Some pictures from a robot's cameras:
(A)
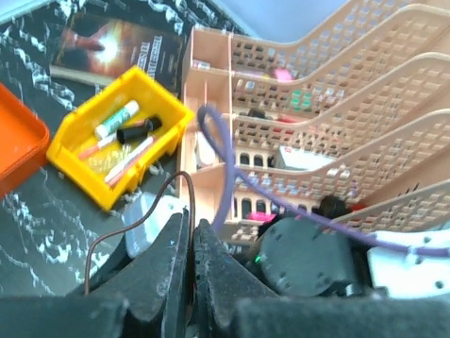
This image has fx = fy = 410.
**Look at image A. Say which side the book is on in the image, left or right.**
left

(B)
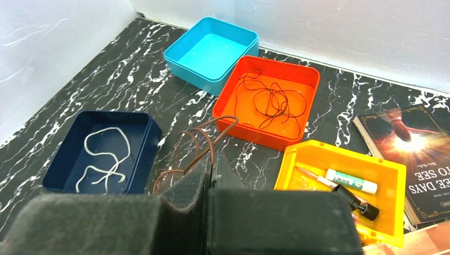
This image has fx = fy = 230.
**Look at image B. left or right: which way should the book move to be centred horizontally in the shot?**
left

